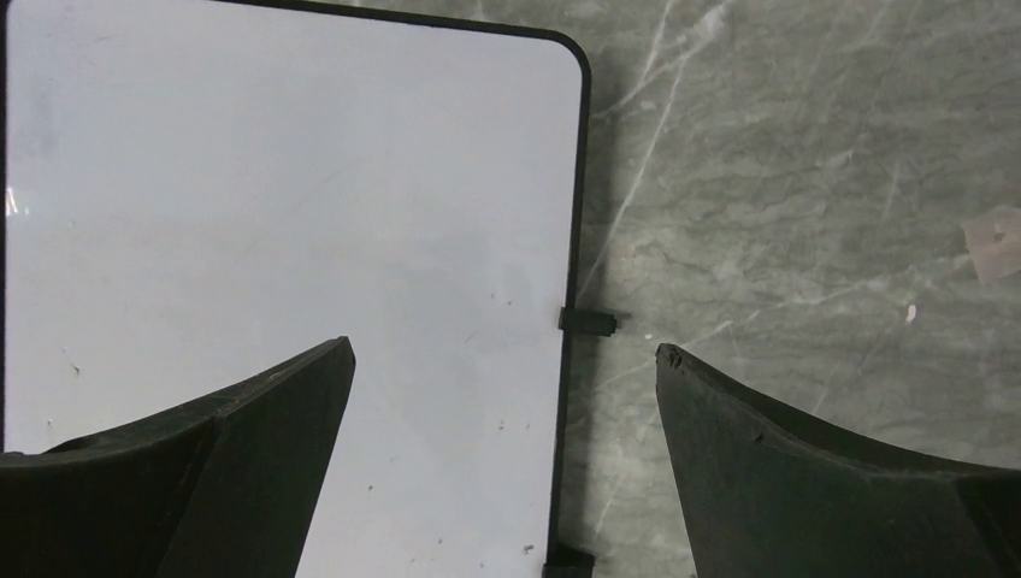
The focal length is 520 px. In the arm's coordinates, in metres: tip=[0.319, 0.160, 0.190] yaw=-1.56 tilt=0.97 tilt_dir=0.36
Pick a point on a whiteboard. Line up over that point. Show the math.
Whiteboard: pixel (291, 171)
Spot straight below the gripper: (648, 322)
Gap right in the image ≈ -0.159 m
Gap up in the image ≈ 0.082 m
Image right, in the arm's axes = (cos(yaw), sin(yaw)) = (cos(-1.56), sin(-1.56)) = (0.011, -1.000)
Image up, in the arm's axes = (-sin(yaw), cos(yaw)) = (1.000, 0.011)
Move = gap right × image right + gap up × image up = -0.159 × (0.011, -1.000) + 0.082 × (1.000, 0.011) = (0.080, 0.160) m
Goal = tip + move = (0.319, 0.160) + (0.080, 0.160) = (0.399, 0.320) m
Distance to move = √(0.080² + 0.160²) = 0.179 m
Lined up before moving (within 0.02 m)? 0.179 ≥ 0.02, so no
